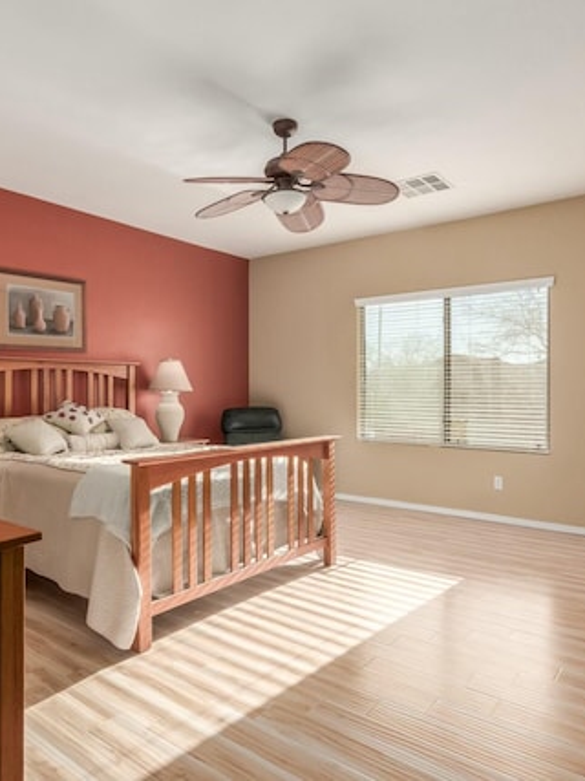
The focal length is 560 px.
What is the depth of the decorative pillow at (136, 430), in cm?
407.8
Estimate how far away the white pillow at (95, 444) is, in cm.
386.9
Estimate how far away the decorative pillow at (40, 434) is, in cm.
356.2
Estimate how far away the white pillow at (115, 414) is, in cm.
421.9
